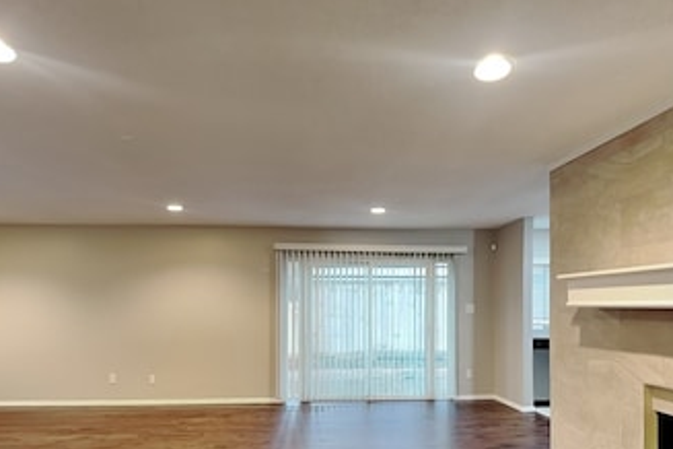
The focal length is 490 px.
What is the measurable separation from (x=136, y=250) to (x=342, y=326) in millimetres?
2894

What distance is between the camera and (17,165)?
367 cm

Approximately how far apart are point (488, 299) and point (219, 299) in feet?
12.1

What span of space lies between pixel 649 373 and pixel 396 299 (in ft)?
13.4

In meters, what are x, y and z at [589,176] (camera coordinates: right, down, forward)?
(1.64, -0.27, 3.37)

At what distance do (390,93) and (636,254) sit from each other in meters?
1.68

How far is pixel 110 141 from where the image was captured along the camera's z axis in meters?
3.17

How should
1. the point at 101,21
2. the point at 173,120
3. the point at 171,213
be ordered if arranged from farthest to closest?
the point at 171,213 > the point at 173,120 > the point at 101,21

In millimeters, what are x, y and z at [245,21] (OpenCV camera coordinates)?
(-333, -701, 1912)

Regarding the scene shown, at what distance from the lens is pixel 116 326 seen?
618 centimetres

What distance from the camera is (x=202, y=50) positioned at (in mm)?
2105

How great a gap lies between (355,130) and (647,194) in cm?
166

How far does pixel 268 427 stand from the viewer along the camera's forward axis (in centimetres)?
493

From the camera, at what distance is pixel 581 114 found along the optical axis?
9.34 feet

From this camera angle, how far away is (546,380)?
658cm

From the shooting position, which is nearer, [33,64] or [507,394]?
[33,64]

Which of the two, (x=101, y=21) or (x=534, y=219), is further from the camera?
(x=534, y=219)

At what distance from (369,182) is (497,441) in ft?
8.91

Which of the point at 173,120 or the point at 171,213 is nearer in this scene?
the point at 173,120

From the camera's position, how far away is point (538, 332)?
6.64m

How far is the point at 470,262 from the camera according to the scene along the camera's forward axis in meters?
6.85

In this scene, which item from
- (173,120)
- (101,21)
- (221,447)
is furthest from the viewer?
(221,447)

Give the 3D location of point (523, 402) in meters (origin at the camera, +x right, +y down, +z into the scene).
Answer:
(2.30, 2.23, 5.81)
